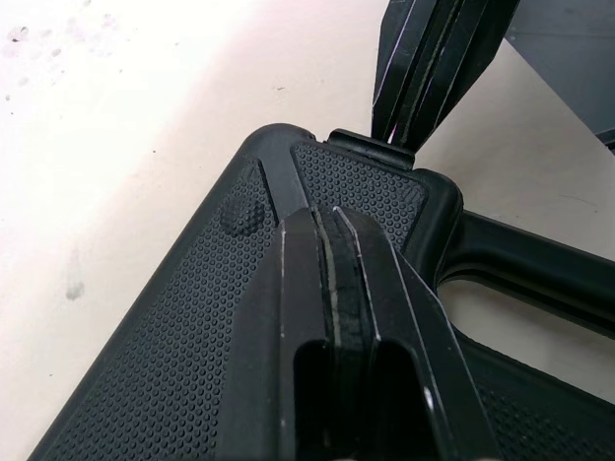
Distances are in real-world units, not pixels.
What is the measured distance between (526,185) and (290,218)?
0.119 m

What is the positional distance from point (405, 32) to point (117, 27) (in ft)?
0.823

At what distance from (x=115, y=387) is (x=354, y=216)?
7.4cm

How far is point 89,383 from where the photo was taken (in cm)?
10.1

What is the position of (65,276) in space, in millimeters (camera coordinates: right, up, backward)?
(-113, -21, -179)

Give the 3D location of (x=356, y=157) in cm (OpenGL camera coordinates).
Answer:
(1.5, 2.2, -11.8)

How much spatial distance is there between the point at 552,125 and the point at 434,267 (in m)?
0.120

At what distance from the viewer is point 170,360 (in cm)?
9.7

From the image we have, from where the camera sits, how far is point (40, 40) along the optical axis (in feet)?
0.945

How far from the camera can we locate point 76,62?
0.875 ft

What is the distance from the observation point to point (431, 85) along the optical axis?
117 mm

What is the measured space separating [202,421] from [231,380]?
1.66 inches

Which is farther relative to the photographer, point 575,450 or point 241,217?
point 241,217

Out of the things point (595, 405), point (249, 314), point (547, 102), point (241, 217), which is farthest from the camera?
point (547, 102)

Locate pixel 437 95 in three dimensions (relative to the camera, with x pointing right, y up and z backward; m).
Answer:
(0.039, 0.041, -0.118)

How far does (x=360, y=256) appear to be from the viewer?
0.223 ft

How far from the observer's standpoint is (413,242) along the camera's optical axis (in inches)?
3.94

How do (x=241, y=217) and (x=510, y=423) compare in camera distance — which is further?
(x=241, y=217)

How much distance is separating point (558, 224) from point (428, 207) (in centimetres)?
8.0

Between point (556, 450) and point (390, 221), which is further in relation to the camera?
point (390, 221)

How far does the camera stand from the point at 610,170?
160mm

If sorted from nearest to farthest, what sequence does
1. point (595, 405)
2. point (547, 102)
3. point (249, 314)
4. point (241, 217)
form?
1. point (249, 314)
2. point (595, 405)
3. point (241, 217)
4. point (547, 102)

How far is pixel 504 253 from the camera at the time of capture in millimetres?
111
